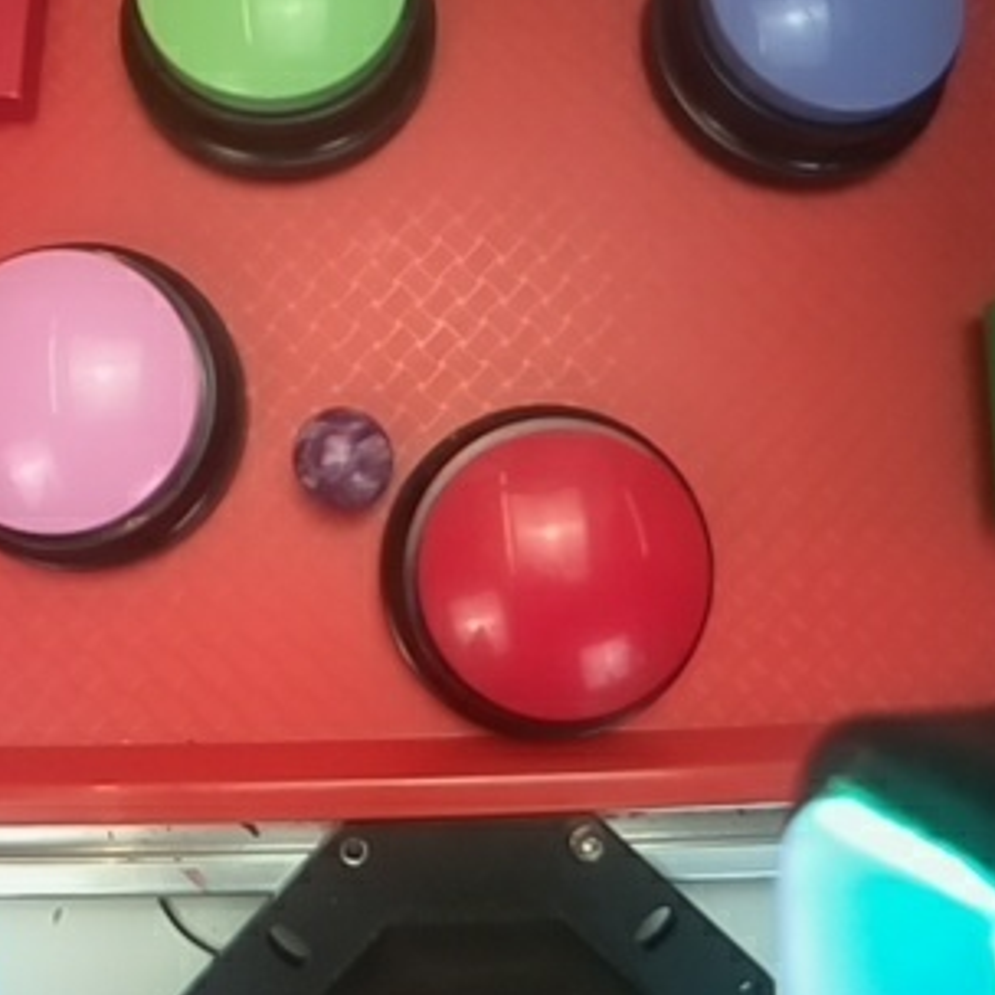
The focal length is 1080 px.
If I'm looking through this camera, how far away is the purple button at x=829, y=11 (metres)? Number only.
0.269
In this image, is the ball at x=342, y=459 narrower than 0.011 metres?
no
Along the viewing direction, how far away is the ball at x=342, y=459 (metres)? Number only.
0.269
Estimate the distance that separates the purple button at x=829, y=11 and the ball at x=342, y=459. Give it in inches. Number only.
6.7
